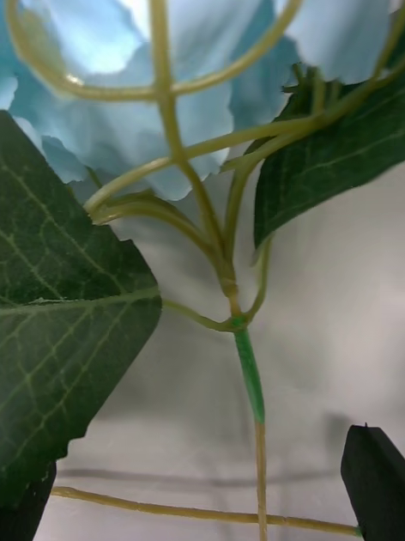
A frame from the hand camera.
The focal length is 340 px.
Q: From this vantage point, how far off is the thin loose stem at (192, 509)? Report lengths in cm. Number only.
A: 12.6
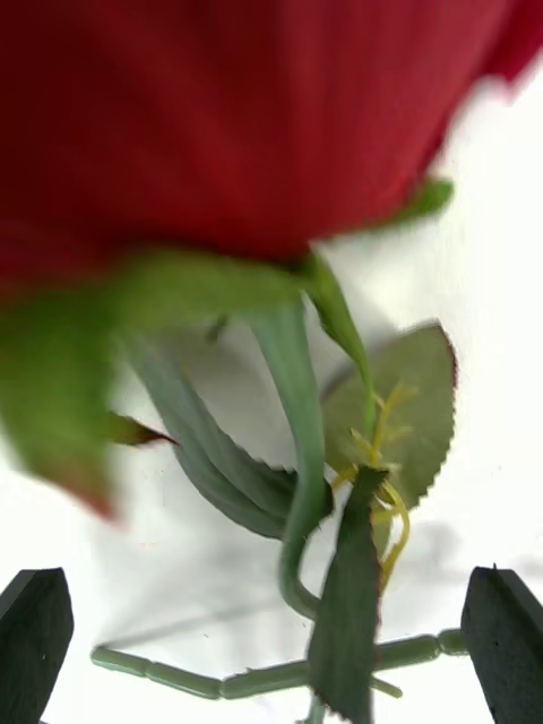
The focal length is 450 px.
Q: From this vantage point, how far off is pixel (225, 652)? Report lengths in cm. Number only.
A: 16.0
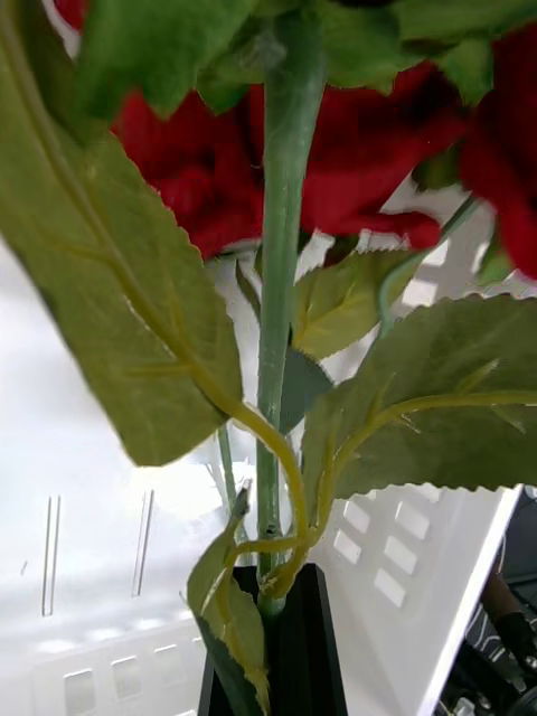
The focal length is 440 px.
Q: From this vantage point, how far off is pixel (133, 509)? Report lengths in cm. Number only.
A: 24.0
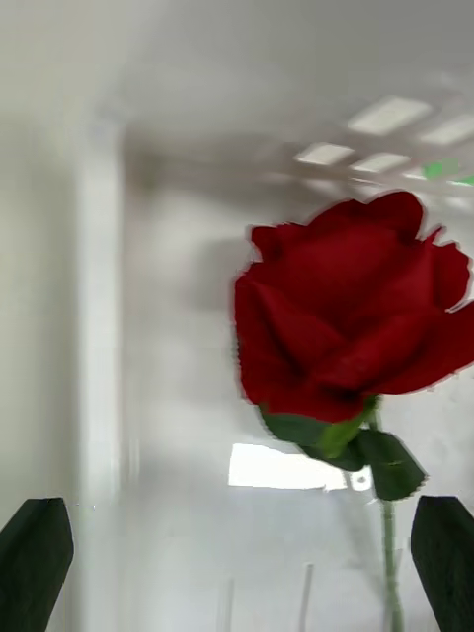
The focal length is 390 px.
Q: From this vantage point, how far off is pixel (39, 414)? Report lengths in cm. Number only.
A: 16.7
